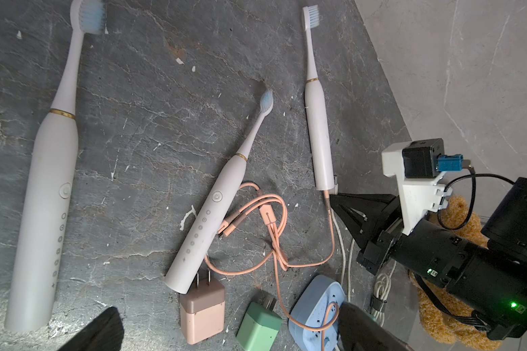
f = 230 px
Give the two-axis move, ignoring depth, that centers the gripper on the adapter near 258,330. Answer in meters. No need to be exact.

Right 0.03 metres / down 0.16 metres.

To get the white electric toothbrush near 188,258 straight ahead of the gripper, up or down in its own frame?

Down.

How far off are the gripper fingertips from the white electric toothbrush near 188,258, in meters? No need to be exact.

~0.12 metres.

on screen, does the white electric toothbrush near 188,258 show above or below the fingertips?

Above.

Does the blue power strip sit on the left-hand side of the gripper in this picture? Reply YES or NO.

NO.

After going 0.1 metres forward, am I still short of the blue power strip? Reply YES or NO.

YES.

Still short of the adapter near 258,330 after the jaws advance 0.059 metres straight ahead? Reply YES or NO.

YES.

